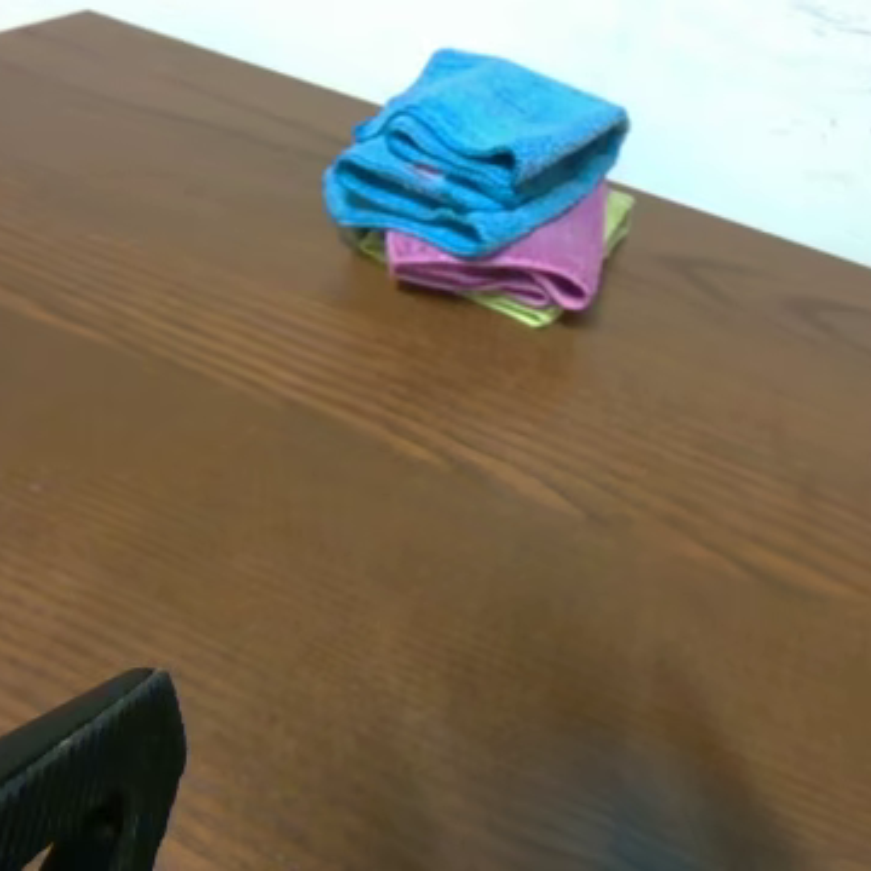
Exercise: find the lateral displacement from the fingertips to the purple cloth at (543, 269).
0.3 cm right
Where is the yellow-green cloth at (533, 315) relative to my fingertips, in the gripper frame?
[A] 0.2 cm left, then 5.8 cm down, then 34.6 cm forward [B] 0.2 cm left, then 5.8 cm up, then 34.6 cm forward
A
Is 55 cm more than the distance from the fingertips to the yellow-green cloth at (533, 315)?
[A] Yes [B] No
A
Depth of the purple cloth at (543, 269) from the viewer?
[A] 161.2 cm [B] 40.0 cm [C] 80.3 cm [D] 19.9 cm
B
